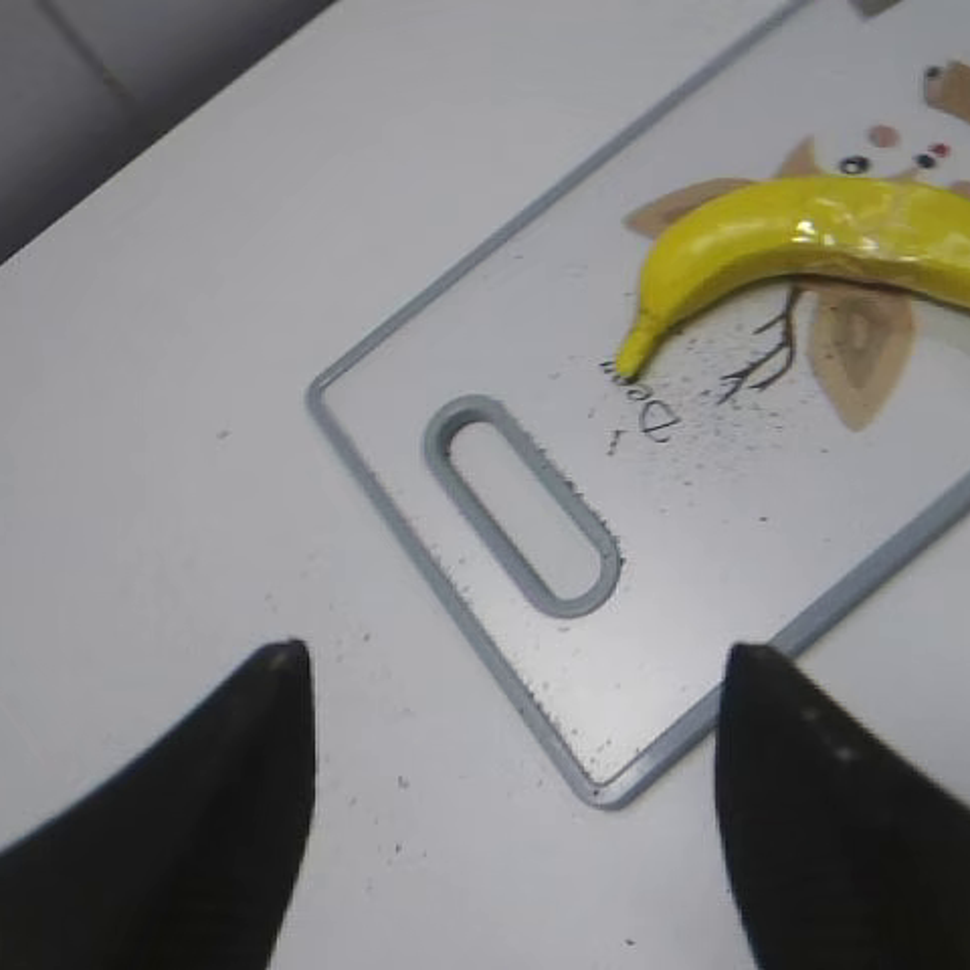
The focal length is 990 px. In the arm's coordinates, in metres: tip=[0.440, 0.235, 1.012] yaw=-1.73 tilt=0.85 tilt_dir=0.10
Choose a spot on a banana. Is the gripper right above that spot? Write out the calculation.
Banana: pixel (876, 243)
Going straight down, the gripper lands at: (709, 870)
Offset right in the picture ≈ 0.082 m
Offset up in the picture ≈ 0.210 m
Picture right, in the arm's axes = (cos(yaw), sin(yaw)) = (cos(-1.73), sin(-1.73)) = (-0.159, -0.987)
Picture up, in the arm's axes = (-sin(yaw), cos(yaw)) = (0.987, -0.159)
Move = offset right · picture right + offset up · picture up = 0.082 · (-0.159, -0.987) + 0.210 · (0.987, -0.159) = (0.194, -0.114) m
Target = tip + move = (0.440, 0.235) + (0.194, -0.114) = (0.634, 0.121) m
Length of the move = √(0.194² + (-0.114)²) = 0.225 m
Lined up (within 0.02 m)? 0.225 ≥ 0.02, so no
